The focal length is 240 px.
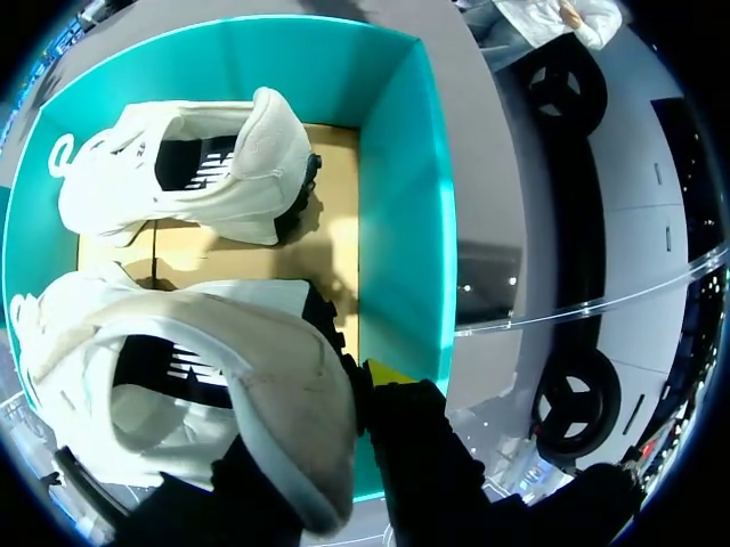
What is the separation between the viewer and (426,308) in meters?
0.118

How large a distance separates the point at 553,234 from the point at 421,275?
42.0 centimetres

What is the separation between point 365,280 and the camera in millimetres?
213

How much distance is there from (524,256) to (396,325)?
0.296 meters

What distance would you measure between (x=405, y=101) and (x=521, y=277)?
317 mm

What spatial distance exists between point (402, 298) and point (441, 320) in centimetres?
4.2

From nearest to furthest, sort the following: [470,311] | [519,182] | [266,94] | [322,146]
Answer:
[266,94] < [322,146] < [470,311] < [519,182]

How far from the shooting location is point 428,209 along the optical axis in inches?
4.52

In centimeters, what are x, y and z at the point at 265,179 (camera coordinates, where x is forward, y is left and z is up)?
(11.2, 4.8, 4.8)

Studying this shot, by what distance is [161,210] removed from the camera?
105 millimetres

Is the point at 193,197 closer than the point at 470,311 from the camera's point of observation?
Yes

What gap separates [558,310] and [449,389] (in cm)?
30.5

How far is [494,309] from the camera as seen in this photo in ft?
0.977

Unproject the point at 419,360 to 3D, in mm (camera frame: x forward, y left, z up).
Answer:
(122, -34, -48)

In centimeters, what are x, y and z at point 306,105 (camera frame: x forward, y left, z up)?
(18.1, 4.7, 15.5)

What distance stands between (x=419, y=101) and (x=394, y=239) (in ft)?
0.296

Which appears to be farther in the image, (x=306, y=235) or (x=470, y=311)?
(x=470, y=311)

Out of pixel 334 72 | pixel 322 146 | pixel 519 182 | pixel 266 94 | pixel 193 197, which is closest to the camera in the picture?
pixel 266 94

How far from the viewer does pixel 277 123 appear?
91 millimetres

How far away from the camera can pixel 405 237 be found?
140 millimetres

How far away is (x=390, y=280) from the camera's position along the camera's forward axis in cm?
16.1

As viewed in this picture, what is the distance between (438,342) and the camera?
0.106m
